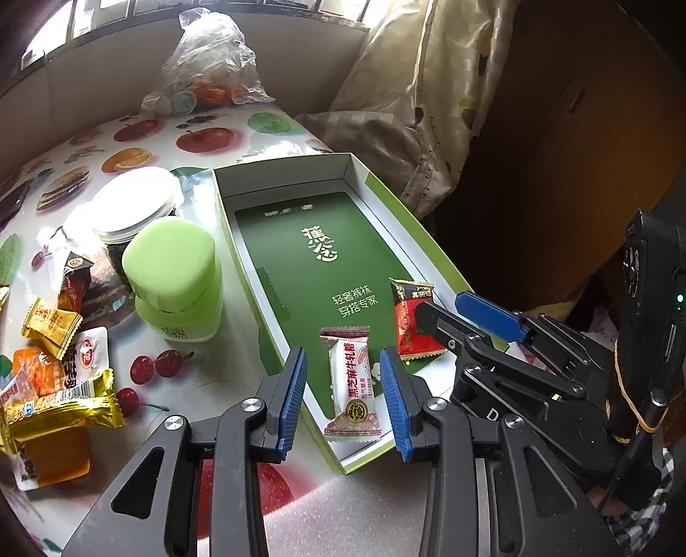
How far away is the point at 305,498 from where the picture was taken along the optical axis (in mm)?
112

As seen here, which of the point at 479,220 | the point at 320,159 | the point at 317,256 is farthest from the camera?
the point at 479,220

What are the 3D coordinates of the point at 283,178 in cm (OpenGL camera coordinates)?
(-5.6, 10.7, -23.8)

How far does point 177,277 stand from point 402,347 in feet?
0.489

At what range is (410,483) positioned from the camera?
0.130 meters

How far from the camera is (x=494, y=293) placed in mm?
845

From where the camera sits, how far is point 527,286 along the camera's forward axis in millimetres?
735

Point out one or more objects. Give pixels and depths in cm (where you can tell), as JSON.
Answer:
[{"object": "white-and-pink wrapped candy", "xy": [353, 381], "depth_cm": 14.3}, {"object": "pale green lidded bottle", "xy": [176, 279], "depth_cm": 10.6}, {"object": "crumpled clear plastic bag", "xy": [210, 60]}, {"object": "fruit-print desk", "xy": [142, 142], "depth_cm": 25.4}, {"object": "shallow green cardboard box", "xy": [326, 240], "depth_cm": 22.4}, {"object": "white-lidded jar", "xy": [137, 202], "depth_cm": 12.5}]

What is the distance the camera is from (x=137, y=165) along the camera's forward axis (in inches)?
8.87

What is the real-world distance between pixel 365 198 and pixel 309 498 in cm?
26.1

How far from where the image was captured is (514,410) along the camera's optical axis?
0.072 m

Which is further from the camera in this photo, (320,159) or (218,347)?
(320,159)

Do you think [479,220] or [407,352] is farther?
[479,220]

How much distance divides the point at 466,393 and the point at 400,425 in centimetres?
3.4

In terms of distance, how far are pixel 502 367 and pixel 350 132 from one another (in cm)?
57.8

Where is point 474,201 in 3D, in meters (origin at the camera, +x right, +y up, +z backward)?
(0.436, 0.283, -0.747)

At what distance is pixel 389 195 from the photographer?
0.231 metres

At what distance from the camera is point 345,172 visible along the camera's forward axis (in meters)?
0.275
